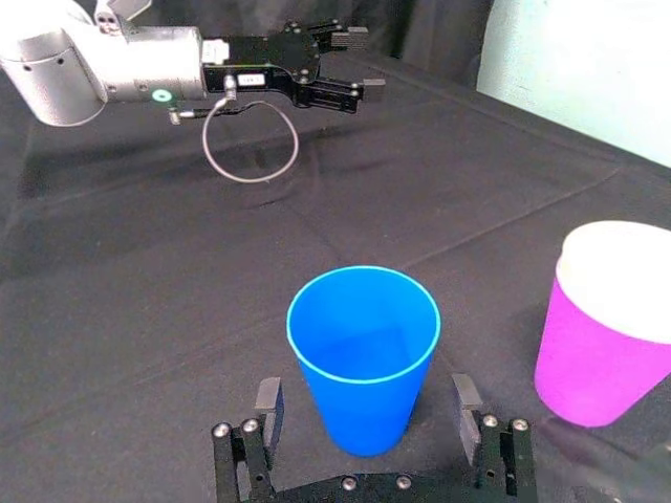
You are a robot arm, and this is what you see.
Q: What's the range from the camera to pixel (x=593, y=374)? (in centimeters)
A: 18.3 cm.
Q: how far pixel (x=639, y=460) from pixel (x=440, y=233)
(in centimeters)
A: 20.1 cm.
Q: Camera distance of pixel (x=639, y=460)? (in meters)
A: 0.200 m.
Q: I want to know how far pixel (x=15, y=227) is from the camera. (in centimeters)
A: 38.8 cm.
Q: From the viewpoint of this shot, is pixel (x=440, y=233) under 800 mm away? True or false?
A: True.
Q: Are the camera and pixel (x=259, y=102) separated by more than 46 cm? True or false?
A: True.
